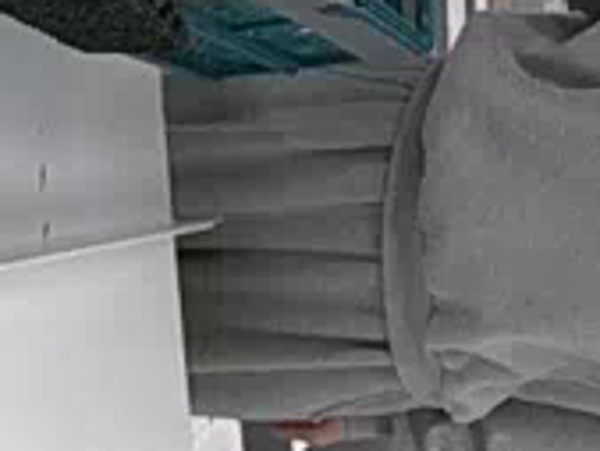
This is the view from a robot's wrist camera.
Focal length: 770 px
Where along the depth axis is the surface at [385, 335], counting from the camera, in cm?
67 cm

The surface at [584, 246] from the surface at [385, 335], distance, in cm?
19 cm

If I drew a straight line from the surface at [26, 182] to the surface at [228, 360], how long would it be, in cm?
27 cm

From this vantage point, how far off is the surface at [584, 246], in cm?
58 cm

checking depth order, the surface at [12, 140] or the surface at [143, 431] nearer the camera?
The surface at [12, 140]

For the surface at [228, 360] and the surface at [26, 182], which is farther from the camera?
The surface at [228, 360]

